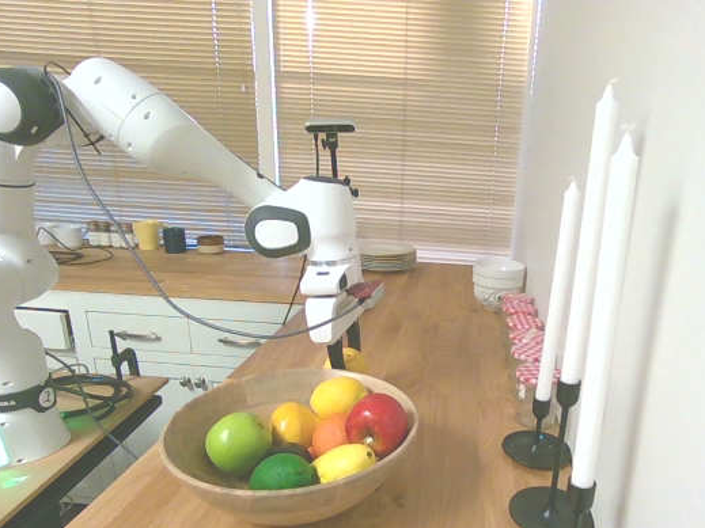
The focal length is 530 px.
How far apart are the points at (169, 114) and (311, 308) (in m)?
0.361
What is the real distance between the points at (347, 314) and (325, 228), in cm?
15.2
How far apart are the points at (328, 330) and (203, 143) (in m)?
0.364
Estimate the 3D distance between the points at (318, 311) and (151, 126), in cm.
36.7
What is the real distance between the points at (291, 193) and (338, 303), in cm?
19.0
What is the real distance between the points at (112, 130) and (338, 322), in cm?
43.9
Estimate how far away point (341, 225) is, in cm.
84.8
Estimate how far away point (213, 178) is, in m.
0.919
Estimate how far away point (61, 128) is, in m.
0.802
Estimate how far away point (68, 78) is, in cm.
77.8
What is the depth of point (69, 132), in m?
0.825
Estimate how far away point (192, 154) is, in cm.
84.7
